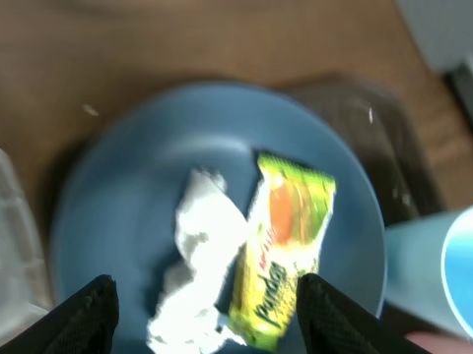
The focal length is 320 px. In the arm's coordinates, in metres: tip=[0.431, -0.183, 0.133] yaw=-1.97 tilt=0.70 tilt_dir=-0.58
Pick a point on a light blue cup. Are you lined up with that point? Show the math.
Light blue cup: at (465, 304)
Where the gripper would land if it went straight down: (173, 267)
Error right in the image ≈ 0.175 m
Error up in the image ≈ -0.019 m
Image right, in the arm's axes = (cos(yaw), sin(yaw)) = (cos(-1.97), sin(-1.97)) = (-0.389, -0.921)
Image up, in the arm's axes = (-sin(yaw), cos(yaw)) = (0.921, -0.389)
Move = error right * image right + error up * image up = 0.175 * (-0.389, -0.921) + (-0.019) * (0.921, -0.389) = (-0.086, -0.154) m
Target = tip + move = (0.431, -0.183) + (-0.086, -0.154) = (0.345, -0.337) m
Distance to move = sqrt((-0.086)^2 + (-0.154)^2) = 0.176 m
Lined up (within 0.02 m)? 0.176 >= 0.02, so no
